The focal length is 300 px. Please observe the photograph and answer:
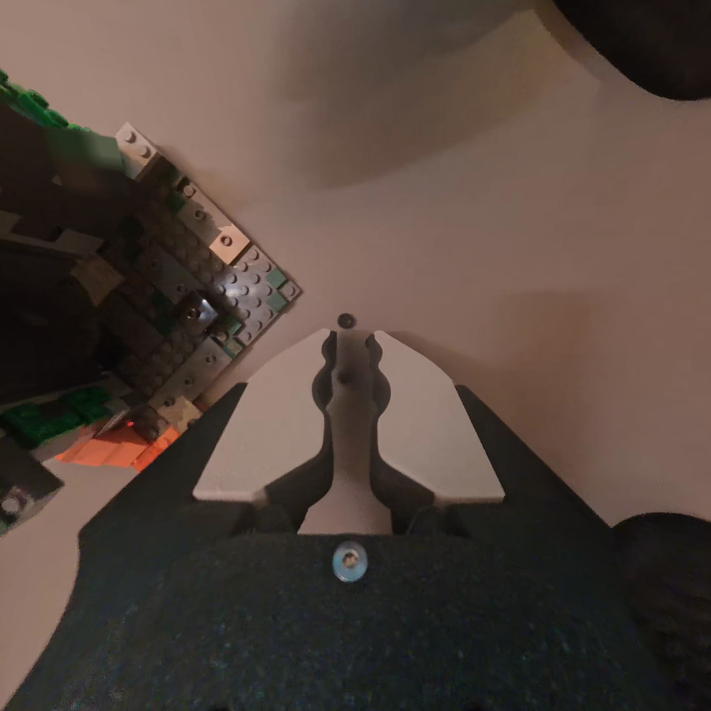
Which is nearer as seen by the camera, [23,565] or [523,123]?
[523,123]

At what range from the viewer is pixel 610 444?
6.37 inches

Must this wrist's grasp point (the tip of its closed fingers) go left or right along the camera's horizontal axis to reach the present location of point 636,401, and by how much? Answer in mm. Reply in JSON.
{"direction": "right", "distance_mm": 150}

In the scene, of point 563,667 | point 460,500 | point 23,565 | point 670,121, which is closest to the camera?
point 563,667

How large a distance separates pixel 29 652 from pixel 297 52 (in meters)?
0.364

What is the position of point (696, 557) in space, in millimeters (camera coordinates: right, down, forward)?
(173, 102, 151)

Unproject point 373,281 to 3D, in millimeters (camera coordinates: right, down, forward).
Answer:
(9, -37, 151)

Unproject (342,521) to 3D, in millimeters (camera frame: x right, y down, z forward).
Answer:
(-7, 94, 169)

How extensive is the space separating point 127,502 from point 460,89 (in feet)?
0.645

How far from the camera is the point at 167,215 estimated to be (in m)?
0.141

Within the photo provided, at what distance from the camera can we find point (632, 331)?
0.154 meters

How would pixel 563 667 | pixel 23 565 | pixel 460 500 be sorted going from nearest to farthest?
pixel 563 667 < pixel 460 500 < pixel 23 565

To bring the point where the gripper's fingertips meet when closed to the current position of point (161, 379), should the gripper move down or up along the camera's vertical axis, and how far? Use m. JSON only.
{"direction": "down", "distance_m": 0.021}

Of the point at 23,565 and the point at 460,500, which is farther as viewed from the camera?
the point at 23,565

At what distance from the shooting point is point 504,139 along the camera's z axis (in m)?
0.141

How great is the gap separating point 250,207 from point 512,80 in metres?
0.136

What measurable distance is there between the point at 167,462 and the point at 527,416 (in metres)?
0.164

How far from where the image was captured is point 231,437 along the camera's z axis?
7.5 centimetres

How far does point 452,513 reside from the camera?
0.062m

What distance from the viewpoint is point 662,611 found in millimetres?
153

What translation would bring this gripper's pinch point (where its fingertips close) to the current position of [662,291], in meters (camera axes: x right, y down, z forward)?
(0.157, -0.023, 0.007)

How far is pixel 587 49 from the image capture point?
13.6 centimetres

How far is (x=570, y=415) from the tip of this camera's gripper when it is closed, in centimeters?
12.5

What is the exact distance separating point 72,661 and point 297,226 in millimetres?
150

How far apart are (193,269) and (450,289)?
0.418ft

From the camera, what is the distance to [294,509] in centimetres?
7.1
